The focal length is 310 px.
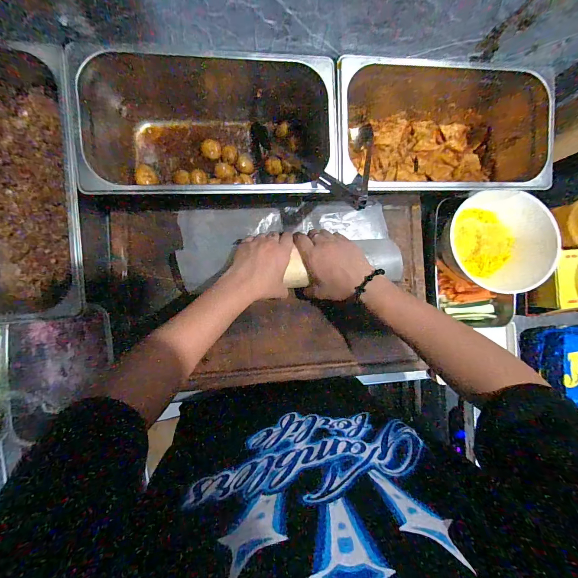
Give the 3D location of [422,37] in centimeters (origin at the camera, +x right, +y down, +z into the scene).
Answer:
(16.3, -30.8, 37.6)

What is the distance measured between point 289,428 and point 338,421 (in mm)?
58

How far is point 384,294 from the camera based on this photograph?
395 mm

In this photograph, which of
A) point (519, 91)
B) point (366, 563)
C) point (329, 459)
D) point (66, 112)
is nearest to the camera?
point (366, 563)

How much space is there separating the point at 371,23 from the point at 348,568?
0.51m

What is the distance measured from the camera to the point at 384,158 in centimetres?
53.7

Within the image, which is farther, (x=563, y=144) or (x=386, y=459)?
(x=563, y=144)

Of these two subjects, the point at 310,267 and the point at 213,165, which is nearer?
the point at 310,267

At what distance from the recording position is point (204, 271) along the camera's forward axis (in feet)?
1.59

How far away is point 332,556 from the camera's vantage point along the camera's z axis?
0.19m

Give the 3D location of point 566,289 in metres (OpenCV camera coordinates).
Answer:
(0.447, 0.000, 0.496)

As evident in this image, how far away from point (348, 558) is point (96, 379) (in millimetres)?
388

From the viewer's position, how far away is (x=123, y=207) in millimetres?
472

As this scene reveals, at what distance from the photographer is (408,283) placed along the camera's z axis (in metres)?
0.53

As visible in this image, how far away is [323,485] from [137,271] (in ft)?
1.29

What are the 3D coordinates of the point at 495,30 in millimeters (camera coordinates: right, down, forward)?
(250, -314, 374)

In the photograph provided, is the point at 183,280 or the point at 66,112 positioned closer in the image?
the point at 66,112

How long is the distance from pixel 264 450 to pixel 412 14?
1.625 feet

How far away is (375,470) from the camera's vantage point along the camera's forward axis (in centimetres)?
27.2

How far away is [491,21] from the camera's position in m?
0.36

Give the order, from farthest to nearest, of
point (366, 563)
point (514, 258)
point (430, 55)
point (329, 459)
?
point (514, 258) > point (430, 55) > point (329, 459) > point (366, 563)

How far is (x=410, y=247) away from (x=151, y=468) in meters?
0.52

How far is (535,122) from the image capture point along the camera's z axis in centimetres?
45.4
